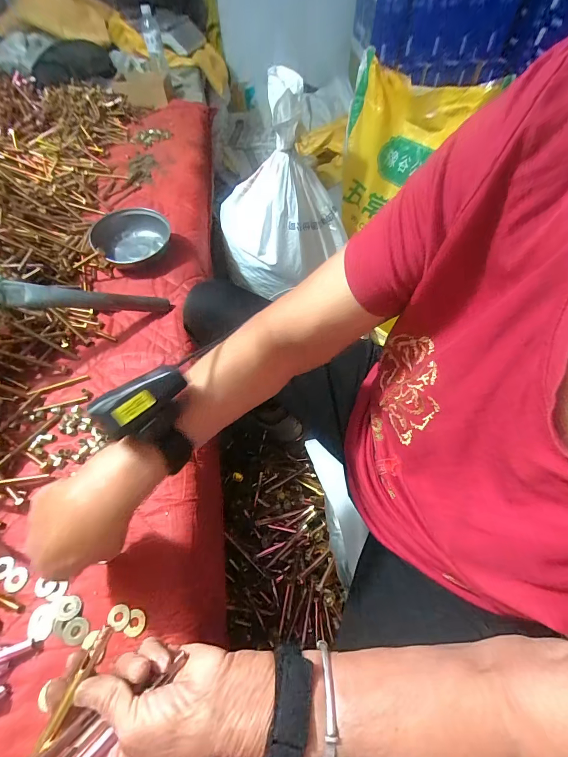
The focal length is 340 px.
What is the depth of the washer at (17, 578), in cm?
34.8
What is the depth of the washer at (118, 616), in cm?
32.6
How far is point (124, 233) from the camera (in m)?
0.625
